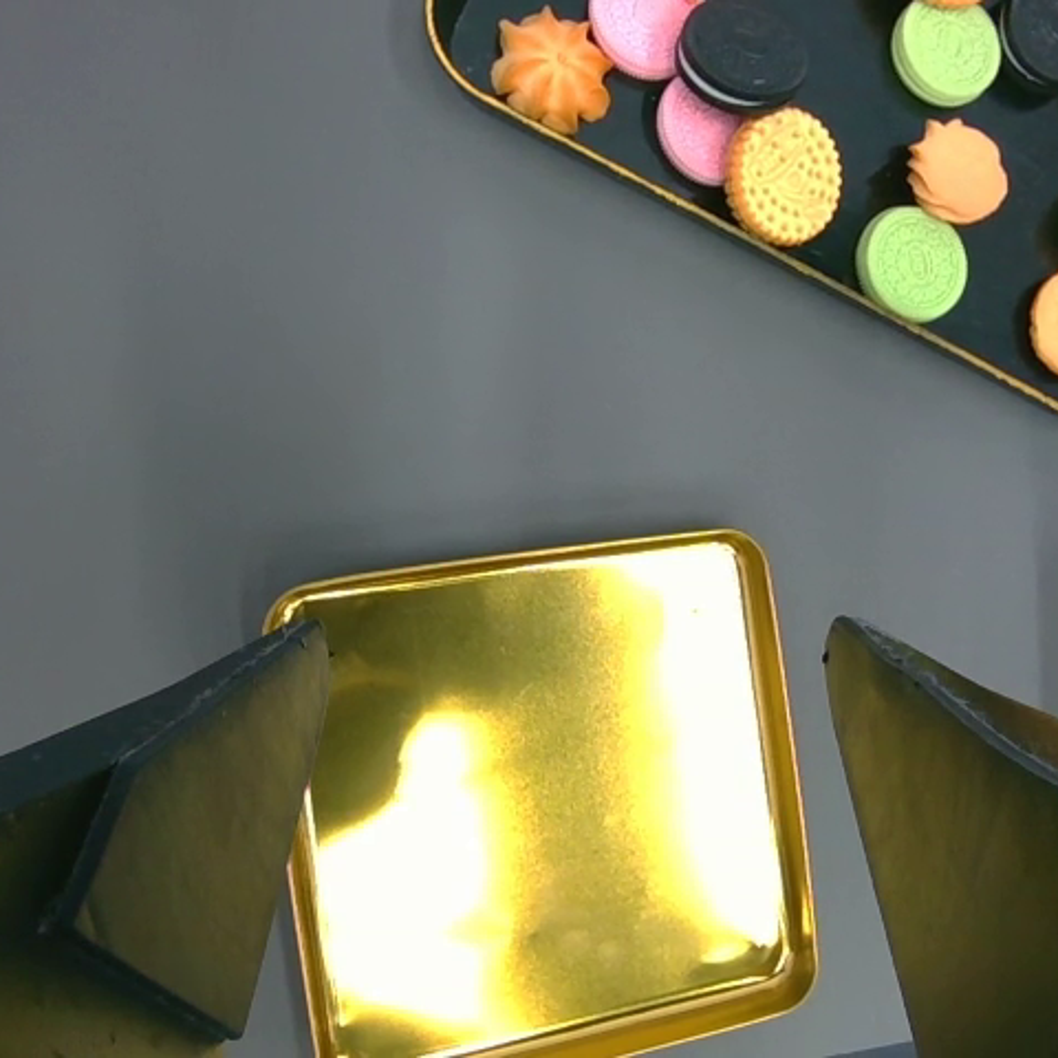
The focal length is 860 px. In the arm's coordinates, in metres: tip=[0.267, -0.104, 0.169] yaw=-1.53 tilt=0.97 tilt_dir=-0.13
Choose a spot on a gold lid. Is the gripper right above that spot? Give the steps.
Gold lid: at (536, 794)
Going straight down, the gripper lands at: (475, 620)
Error right in the picture: about 0.022 m
Error up in the picture: about -0.061 m
Picture right, in the arm's axes = (cos(yaw), sin(yaw)) = (cos(-1.53), sin(-1.53)) = (0.041, -0.999)
Picture up, in the arm's axes = (-sin(yaw), cos(yaw)) = (0.999, 0.041)
Move = error right * picture right + error up * picture up = 0.022 * (0.041, -0.999) + (-0.061) * (0.999, 0.041) = (-0.060, -0.024) m
New position = tip + move = (0.267, -0.104) + (-0.060, -0.024) = (0.207, -0.128) m
Length of the move = sqrt((-0.060)^2 + (-0.024)^2) = 0.065 m
Lined up (within 0.02 m)? 0.065 >= 0.02, so no
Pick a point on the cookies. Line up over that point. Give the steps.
Cookies: at (823, 177)
Going straight down, the gripper lands at: (475, 620)
Error right in the picture: about 0.124 m
Error up in the picture: about 0.159 m
Picture right, in the arm's axes = (cos(yaw), sin(yaw)) = (cos(-1.53), sin(-1.53)) = (0.041, -0.999)
Picture up, in the arm's axes = (-sin(yaw), cos(yaw)) = (0.999, 0.041)
Move = error right * picture right + error up * picture up = 0.124 * (0.041, -0.999) + 0.159 * (0.999, 0.041) = (0.164, -0.117) m
New position = tip + move = (0.267, -0.104) + (0.164, -0.117) = (0.431, -0.221) m
Length of the move = sqrt(0.164^2 + (-0.117)^2) = 0.201 m
Already lined up (within 0.02 m)? 0.201 >= 0.02, so no
